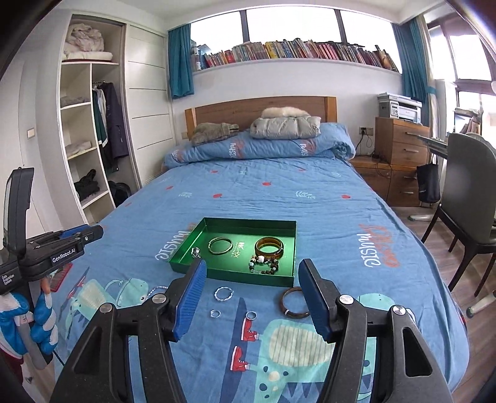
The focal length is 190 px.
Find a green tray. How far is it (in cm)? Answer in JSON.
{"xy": [281, 281], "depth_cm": 37.5}
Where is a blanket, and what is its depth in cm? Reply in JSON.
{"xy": [310, 198], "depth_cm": 76.4}
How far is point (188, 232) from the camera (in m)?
0.601
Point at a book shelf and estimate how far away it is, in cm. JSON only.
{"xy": [294, 51], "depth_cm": 137.1}
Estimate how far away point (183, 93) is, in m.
1.649
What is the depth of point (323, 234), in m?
0.532
